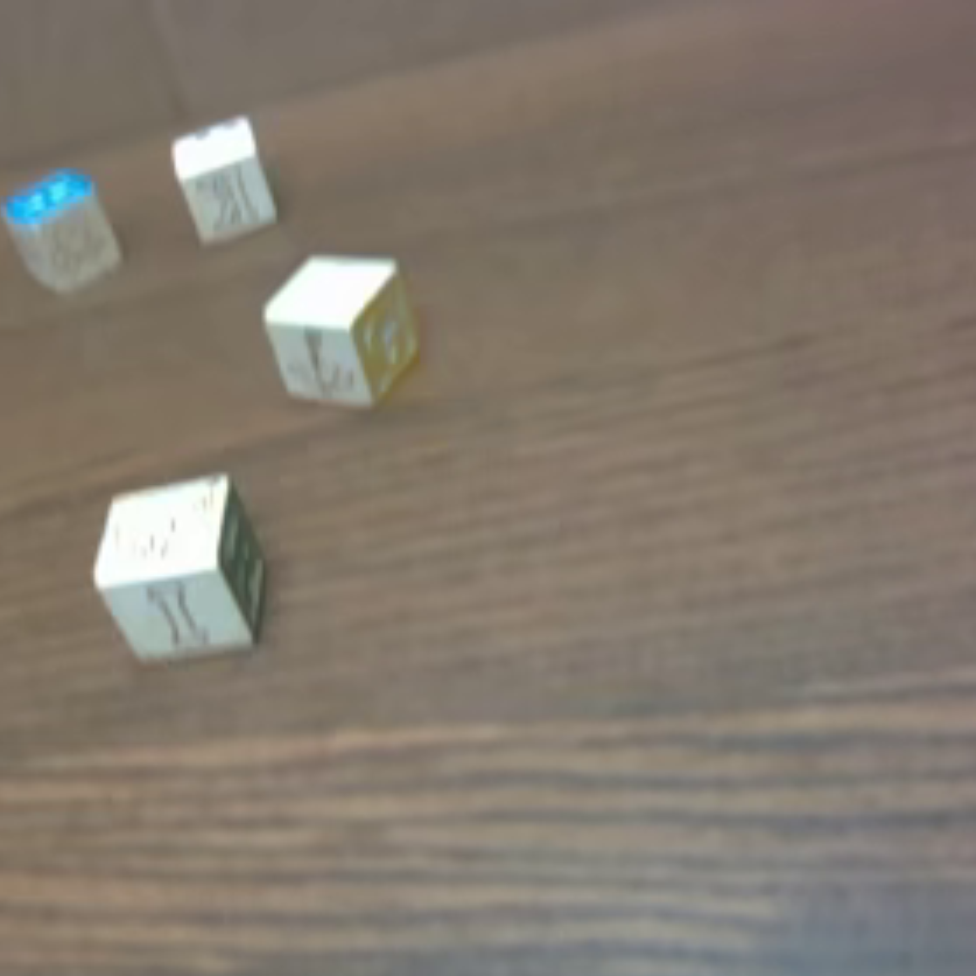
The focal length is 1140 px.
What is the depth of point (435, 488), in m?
0.298
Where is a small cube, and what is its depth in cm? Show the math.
Pixel: (176, 561)
Endpoints: (162, 486), (195, 651)
Size in the image = sqrt((195 - 162)^2 + (651 - 486)^2) = 168 px
Actual size ≈ 4.0 cm
Depth = focal length * actual size / size in the image = 1140 * 4.0 / 168 = 27.1 cm
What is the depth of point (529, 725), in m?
0.237
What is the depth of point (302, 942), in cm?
21.7
